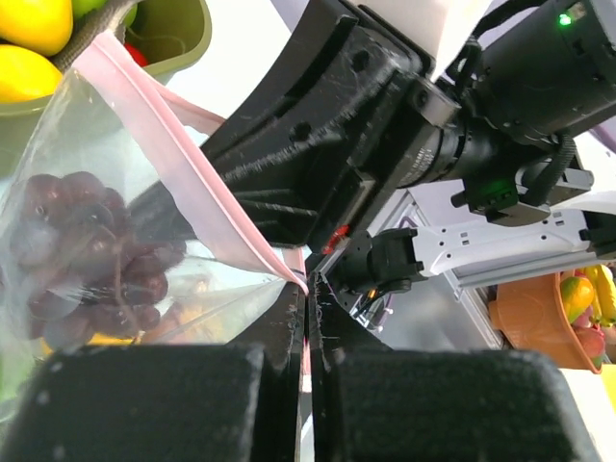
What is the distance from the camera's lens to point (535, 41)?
6.45 inches

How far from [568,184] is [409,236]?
0.266 m

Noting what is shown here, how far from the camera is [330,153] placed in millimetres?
151

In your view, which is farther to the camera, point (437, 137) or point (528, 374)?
point (437, 137)

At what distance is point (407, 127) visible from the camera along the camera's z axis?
14.6cm

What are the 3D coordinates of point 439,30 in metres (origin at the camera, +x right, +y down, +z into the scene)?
(0.047, -0.071, 0.132)

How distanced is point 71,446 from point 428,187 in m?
0.833

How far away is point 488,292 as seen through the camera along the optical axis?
3.113 ft

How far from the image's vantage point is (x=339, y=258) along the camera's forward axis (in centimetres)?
60.1

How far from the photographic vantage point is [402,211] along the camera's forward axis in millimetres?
791

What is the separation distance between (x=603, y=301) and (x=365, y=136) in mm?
942

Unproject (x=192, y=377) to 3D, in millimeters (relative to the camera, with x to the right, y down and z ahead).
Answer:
(-10, 13, 33)

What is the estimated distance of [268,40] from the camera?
0.674 metres

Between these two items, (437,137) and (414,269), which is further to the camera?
(414,269)

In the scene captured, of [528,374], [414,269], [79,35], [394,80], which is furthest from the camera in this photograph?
[414,269]

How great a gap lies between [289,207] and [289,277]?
44 millimetres

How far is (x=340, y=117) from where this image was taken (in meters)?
0.139
